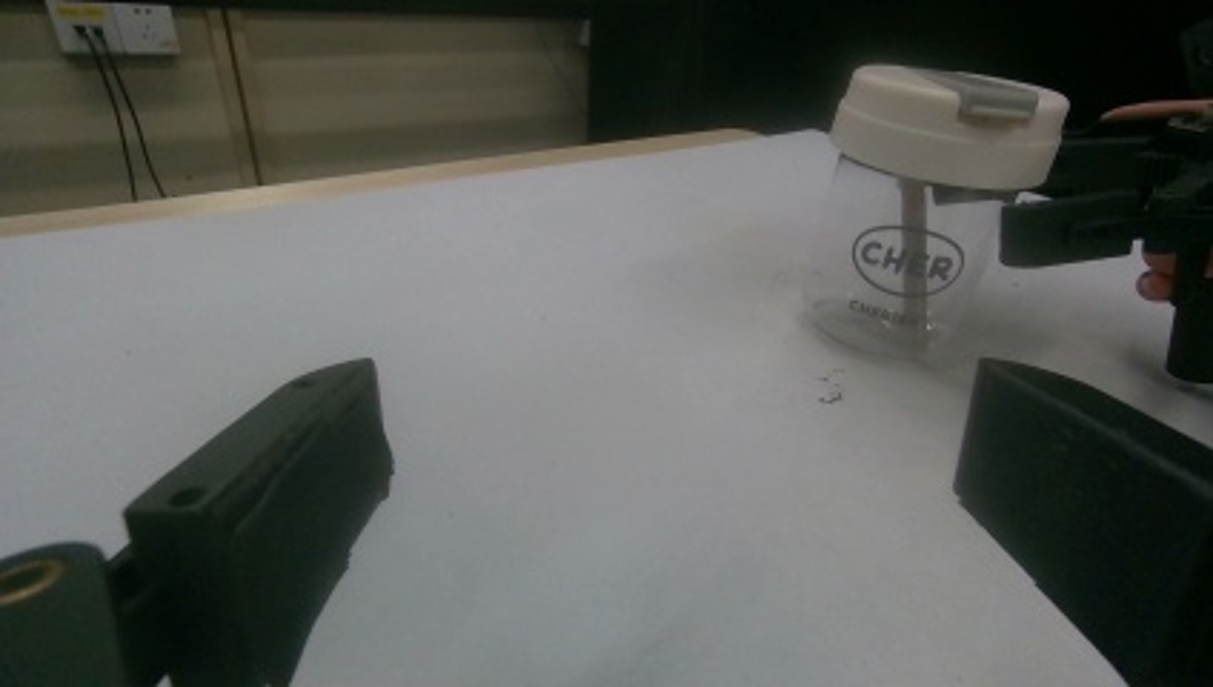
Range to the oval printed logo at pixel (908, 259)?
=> 10.1 inches.
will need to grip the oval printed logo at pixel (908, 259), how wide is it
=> 1.1 inches.
